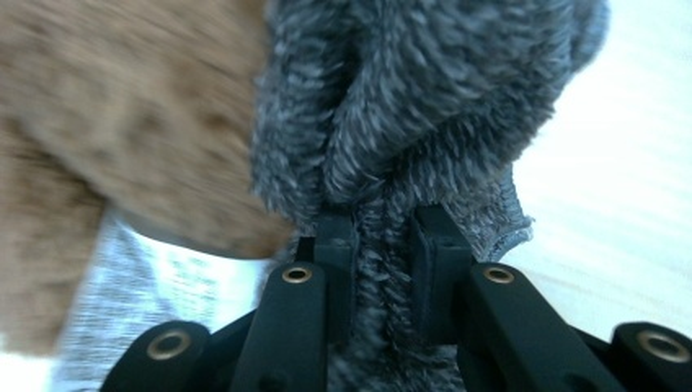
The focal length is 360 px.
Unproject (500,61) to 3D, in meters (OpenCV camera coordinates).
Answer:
(0.027, -0.024, 0.062)

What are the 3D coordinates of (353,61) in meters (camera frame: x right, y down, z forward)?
(0.002, -0.029, 0.076)

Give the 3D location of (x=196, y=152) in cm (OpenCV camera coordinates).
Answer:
(-4.4, -1.3, 10.6)

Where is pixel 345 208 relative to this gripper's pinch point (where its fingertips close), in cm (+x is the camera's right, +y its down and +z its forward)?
(-0.9, -0.3, -2.1)

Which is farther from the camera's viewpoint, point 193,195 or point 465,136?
point 193,195

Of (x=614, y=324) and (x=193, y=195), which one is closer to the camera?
(x=193, y=195)

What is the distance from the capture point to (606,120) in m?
0.193

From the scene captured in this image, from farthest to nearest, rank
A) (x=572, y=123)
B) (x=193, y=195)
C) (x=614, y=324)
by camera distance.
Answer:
(x=572, y=123) → (x=614, y=324) → (x=193, y=195)

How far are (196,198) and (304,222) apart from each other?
4.0cm

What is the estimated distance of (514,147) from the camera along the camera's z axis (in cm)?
8.7

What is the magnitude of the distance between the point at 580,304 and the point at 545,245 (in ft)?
0.100

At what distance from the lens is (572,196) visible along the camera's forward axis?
18.0 cm

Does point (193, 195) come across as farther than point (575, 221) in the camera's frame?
No

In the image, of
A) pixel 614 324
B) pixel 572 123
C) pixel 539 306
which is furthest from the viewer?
pixel 572 123

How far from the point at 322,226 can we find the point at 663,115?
21.9cm

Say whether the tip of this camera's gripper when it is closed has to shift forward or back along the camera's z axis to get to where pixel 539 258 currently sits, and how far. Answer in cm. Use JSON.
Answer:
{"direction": "forward", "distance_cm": 5.9}

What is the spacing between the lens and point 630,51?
0.205 m

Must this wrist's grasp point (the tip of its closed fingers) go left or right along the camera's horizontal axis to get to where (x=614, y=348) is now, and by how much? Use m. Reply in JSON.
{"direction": "right", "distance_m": 0.036}

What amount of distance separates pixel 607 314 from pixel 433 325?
139mm

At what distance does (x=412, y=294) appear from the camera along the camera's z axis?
0.088 metres

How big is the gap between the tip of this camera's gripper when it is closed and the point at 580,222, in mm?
127

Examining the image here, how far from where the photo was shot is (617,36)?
20.7 cm

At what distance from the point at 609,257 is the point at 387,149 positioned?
158 mm

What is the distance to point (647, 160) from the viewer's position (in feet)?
0.614

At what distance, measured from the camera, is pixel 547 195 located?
18.0cm

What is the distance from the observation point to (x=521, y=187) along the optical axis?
0.181 m
